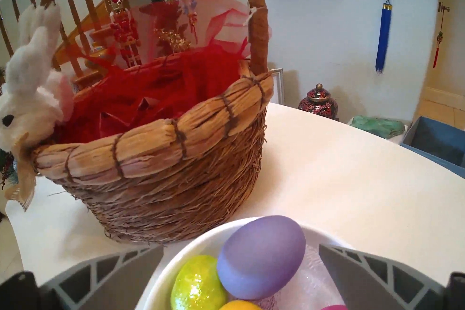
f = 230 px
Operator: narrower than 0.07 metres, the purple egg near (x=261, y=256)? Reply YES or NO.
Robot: YES
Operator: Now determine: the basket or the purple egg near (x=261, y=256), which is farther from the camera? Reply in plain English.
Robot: Looks like the basket.
